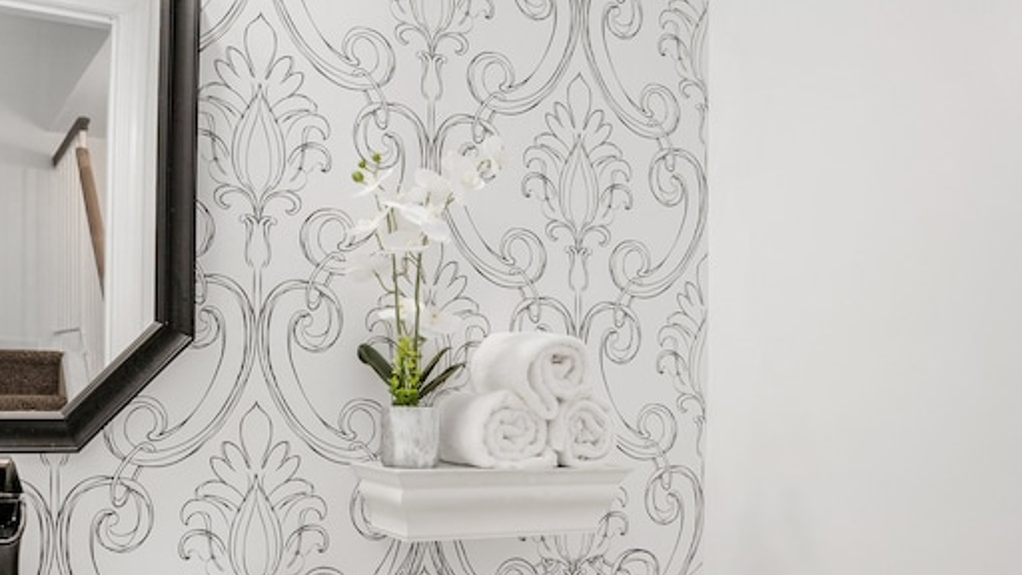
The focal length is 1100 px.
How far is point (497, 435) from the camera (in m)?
1.517
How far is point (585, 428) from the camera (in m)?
1.568
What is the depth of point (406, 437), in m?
1.536
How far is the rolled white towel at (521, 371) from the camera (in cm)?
154.1
